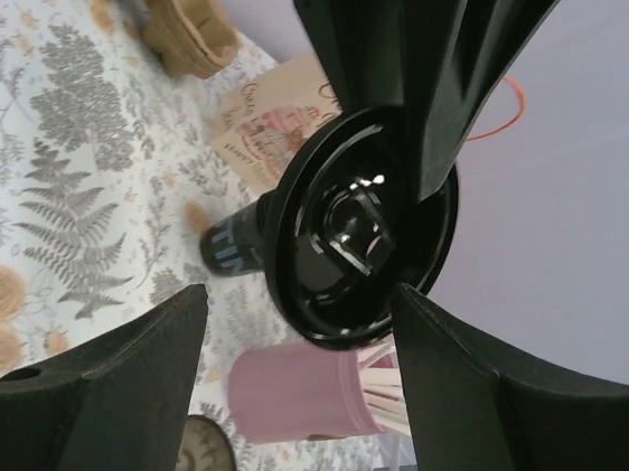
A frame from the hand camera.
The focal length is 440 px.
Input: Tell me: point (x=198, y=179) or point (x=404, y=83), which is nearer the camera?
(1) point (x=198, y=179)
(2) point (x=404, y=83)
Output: (2)
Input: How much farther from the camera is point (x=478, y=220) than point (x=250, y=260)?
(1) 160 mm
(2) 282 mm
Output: (2)
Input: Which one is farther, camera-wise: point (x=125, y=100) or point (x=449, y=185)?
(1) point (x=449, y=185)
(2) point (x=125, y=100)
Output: (2)
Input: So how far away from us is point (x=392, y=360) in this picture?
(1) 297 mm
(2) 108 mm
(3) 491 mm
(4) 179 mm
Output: (3)
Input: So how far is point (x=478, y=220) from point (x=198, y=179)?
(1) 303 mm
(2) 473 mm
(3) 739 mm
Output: (2)
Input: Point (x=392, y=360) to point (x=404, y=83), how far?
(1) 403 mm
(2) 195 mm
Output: (1)
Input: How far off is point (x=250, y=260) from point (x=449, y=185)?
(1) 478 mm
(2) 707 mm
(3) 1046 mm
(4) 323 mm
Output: (4)
